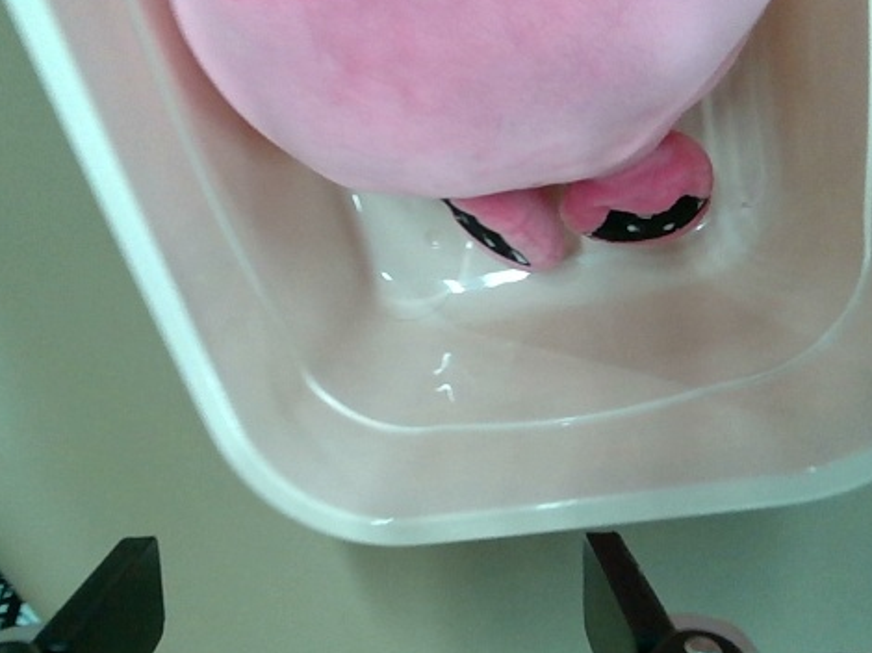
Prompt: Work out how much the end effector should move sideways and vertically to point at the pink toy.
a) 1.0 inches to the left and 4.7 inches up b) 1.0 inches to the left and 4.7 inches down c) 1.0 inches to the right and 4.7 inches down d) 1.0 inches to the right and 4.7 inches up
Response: d

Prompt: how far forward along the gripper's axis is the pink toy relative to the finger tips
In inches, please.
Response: 0.7 inches

